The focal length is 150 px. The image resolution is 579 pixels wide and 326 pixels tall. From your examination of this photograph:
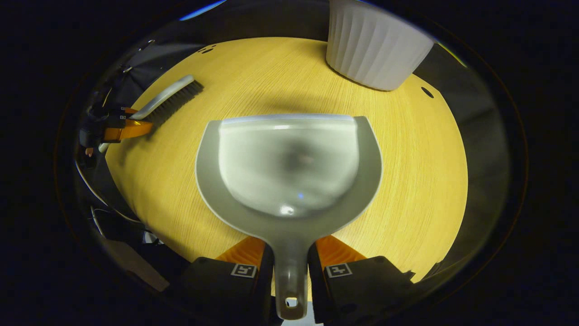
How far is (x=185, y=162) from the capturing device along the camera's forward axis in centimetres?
17.0

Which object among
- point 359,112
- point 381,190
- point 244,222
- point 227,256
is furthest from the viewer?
point 359,112

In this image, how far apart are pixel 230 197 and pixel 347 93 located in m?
0.254

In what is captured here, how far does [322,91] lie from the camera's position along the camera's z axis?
0.682 feet

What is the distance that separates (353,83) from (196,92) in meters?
0.312

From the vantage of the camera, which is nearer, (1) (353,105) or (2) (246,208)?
(2) (246,208)

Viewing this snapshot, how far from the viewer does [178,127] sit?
0.628 ft

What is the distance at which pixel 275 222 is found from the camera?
0.142 m

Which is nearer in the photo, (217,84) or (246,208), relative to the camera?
(246,208)

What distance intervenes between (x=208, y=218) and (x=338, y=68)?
1.161ft

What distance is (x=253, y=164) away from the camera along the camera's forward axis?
166 mm

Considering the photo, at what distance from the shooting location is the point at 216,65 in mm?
260

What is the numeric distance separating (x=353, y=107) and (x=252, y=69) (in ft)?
0.746

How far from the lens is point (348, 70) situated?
7.66 inches

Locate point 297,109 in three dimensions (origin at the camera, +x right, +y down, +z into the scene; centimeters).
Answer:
(1.1, -9.3, 19.5)

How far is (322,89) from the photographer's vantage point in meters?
0.209

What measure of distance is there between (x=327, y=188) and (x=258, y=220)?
0.087 m

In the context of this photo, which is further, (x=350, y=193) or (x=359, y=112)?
(x=359, y=112)

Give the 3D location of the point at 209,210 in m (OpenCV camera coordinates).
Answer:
(-0.100, 0.062, 0.151)

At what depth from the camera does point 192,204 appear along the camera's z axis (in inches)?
5.97

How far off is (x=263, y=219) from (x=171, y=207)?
0.470ft

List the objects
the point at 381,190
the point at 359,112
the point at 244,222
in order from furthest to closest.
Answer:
1. the point at 359,112
2. the point at 381,190
3. the point at 244,222

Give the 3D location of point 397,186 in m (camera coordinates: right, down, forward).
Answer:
(0.145, 0.030, 0.156)
